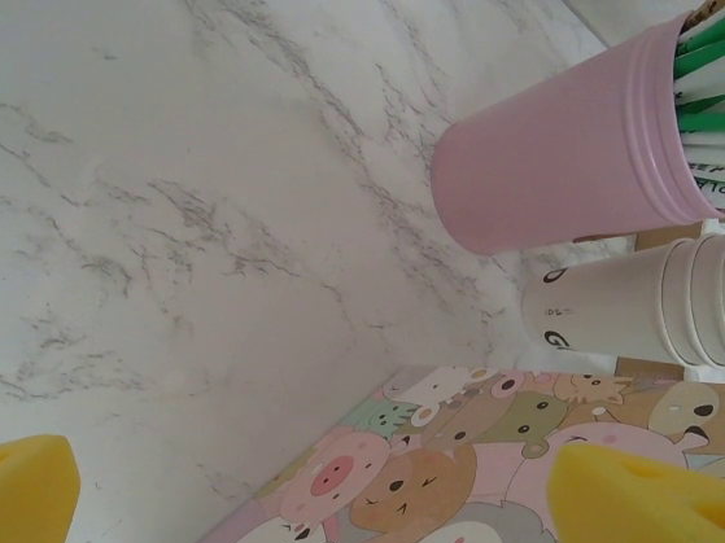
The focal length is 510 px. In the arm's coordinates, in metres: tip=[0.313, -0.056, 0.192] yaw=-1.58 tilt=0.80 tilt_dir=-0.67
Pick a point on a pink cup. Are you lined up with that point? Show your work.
Pink cup: at (576, 158)
Where the gripper would land if it went straight down: (118, 396)
Offset right in the image ≈ 0.216 m
Offset up in the image ≈ 0.132 m
Image right, in the arm's axes = (cos(yaw), sin(yaw)) = (cos(-1.58), sin(-1.58)) = (-0.009, -1.000)
Image up, in the arm's axes = (-sin(yaw), cos(yaw)) = (1.000, -0.009)
Move = offset right × image right + offset up × image up = 0.216 × (-0.009, -1.000) + 0.132 × (1.000, -0.009) = (0.130, -0.217) m
Goal = tip + move = (0.313, -0.056) + (0.130, -0.217) = (0.443, -0.273) m
Length of the move = √(0.130² + (-0.217)²) = 0.253 m
Lined up (within 0.02 m)? 0.253 ≥ 0.02, so no
